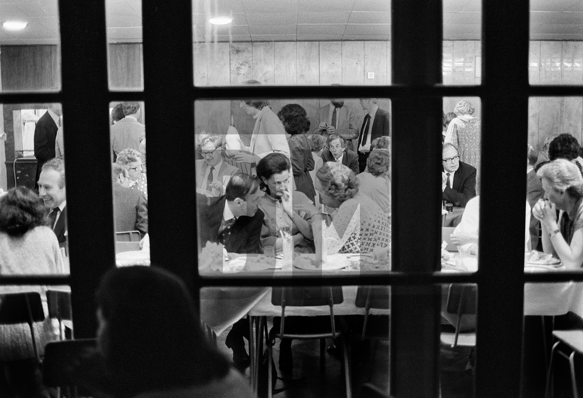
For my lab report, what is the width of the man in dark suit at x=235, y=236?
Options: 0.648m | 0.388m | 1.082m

0.388m

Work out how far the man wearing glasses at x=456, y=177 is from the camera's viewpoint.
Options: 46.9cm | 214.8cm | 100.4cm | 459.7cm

459.7cm

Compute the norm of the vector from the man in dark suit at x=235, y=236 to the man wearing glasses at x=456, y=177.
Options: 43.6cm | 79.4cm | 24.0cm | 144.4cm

144.4cm

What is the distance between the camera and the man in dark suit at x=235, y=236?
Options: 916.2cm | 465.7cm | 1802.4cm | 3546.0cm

465.7cm

